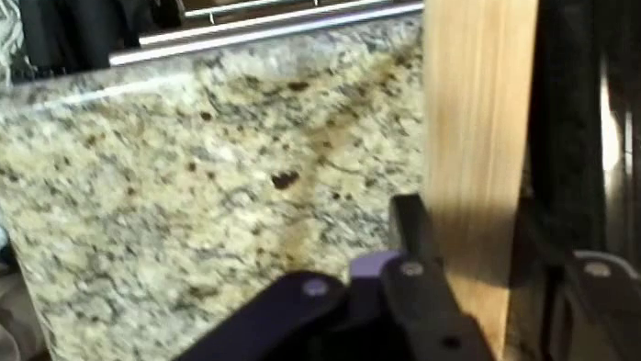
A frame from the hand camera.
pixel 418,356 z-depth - 9.4 cm
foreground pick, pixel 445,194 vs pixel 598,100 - pixel 445,194
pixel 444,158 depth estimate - 15.5 cm
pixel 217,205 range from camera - 35.9 cm
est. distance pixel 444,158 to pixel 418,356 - 7.0 cm
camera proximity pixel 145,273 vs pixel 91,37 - pixel 145,273
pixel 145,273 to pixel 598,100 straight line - 24.5 cm
